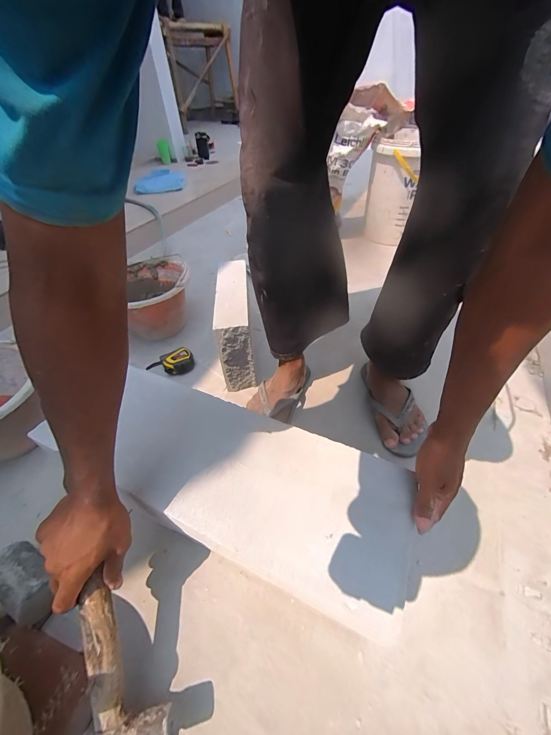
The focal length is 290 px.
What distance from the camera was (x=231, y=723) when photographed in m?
0.36

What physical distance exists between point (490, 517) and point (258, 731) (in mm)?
450

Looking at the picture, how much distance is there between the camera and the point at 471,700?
367 mm

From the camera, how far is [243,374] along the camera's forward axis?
2.258 ft

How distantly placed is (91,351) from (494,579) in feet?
2.05

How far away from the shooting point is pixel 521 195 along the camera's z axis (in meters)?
0.25

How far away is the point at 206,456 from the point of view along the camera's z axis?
1.640 ft

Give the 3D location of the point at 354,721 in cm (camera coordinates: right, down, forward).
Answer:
(9.8, 43.7, 36.4)

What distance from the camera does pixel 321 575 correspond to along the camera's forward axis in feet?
1.11

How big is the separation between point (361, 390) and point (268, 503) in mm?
399

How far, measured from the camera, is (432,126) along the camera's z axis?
411 millimetres

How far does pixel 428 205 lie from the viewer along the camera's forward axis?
45.7 centimetres

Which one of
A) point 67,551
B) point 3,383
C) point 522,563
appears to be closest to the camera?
point 67,551

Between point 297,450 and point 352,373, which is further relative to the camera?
point 352,373

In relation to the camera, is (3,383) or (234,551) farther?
(3,383)

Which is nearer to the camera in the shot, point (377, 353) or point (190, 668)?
point (190, 668)

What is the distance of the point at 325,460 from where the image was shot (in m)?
0.44

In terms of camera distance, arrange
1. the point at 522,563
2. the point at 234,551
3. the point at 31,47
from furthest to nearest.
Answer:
the point at 522,563, the point at 234,551, the point at 31,47

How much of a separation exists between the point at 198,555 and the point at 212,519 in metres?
0.15

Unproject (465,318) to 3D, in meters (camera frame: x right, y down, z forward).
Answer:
(0.206, -0.053, 0.319)

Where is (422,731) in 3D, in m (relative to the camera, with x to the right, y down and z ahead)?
(0.178, 0.439, 0.355)

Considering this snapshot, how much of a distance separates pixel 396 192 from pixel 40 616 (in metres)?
1.45

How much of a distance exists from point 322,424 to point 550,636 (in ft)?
1.47
